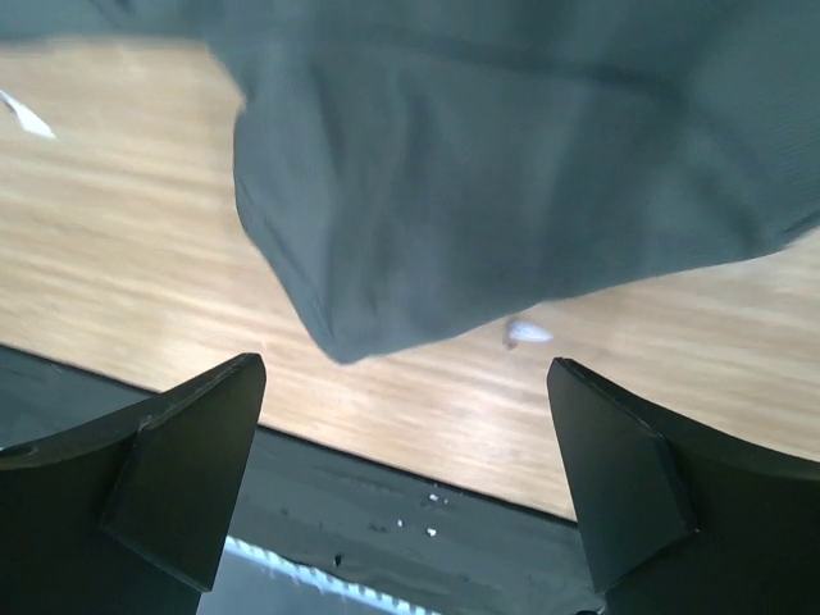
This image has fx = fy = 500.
**Question:** I need the cloth at <454, 165> at the small pale scrap at <32, 124>. Do I move it left or right in the picture?
**Answer:** left

**Question:** moving the gripper 0.24 meters forward: do the fingertips end up past the small pale scrap at <32, 124>? True or false?
**Answer:** True

